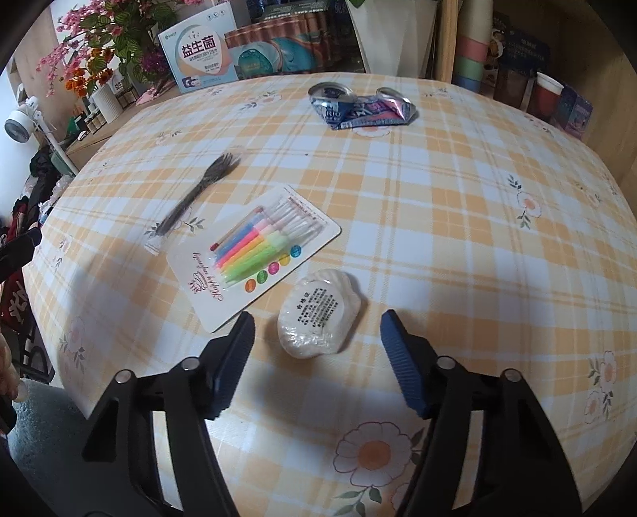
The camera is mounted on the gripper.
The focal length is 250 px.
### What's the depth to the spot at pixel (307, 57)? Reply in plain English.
Approximately 352 mm.

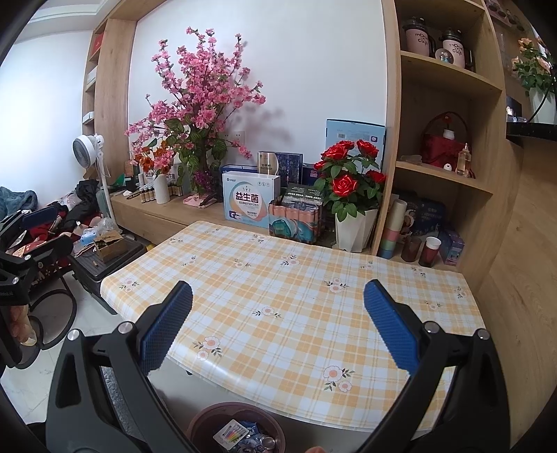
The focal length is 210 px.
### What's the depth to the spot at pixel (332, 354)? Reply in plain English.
Approximately 391 mm.

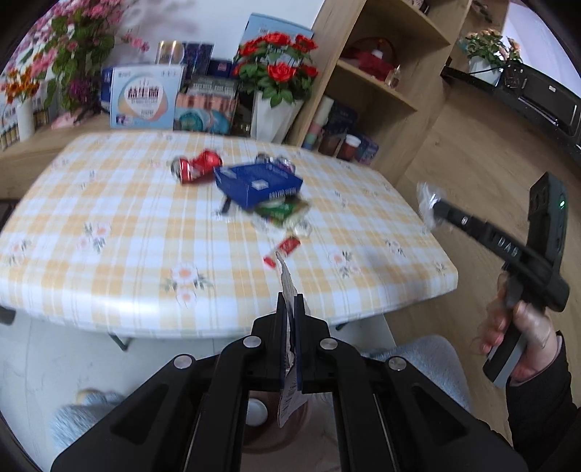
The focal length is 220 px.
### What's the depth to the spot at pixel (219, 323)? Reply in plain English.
Approximately 270 mm.

